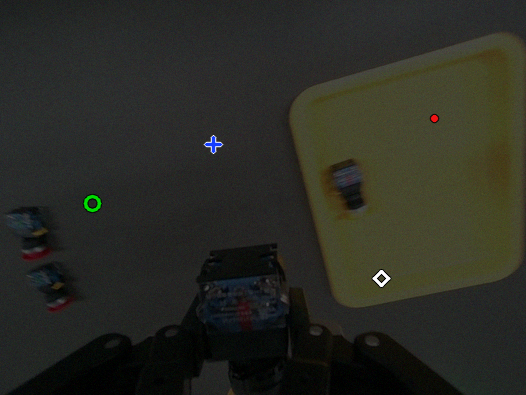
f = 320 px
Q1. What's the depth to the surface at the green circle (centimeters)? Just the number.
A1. 47.1

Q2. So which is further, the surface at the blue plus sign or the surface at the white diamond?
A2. surface at the white diamond

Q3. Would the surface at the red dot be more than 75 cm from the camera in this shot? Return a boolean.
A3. False

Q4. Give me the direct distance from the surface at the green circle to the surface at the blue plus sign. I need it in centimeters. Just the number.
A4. 20.9

